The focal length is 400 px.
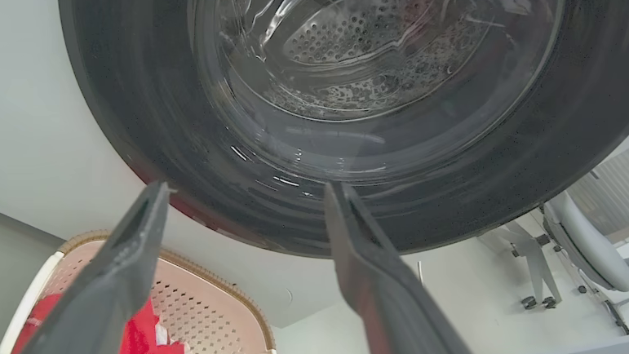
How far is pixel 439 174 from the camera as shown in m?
0.45

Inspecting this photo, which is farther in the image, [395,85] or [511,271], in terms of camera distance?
[511,271]

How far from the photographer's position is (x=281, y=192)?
43.4 centimetres

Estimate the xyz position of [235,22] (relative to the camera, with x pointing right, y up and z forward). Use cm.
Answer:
(-7.0, 13.9, 35.3)

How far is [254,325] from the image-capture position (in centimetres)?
51.7

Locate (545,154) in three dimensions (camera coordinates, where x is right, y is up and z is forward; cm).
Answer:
(21.8, 2.1, 41.9)

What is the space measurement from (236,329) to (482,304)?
1.37m

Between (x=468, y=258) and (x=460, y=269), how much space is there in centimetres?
18.1

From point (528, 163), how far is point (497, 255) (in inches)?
76.70

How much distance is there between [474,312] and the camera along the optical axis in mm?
1534

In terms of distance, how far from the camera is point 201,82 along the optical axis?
359 mm

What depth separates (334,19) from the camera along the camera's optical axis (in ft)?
1.23

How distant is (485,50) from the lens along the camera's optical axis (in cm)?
38.8

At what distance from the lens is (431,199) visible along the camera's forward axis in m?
0.46

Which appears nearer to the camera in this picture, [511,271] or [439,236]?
[439,236]

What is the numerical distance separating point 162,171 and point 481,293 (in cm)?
162.4

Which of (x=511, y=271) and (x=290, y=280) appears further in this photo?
(x=511, y=271)

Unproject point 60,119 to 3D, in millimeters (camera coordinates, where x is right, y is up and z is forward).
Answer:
(-254, 59, 365)

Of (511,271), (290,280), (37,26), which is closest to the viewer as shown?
(37,26)

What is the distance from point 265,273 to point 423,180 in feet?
0.86

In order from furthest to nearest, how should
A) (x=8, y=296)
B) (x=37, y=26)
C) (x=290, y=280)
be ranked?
(x=290, y=280), (x=8, y=296), (x=37, y=26)

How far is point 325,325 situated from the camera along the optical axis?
2.929ft

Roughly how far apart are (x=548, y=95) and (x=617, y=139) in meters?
0.08
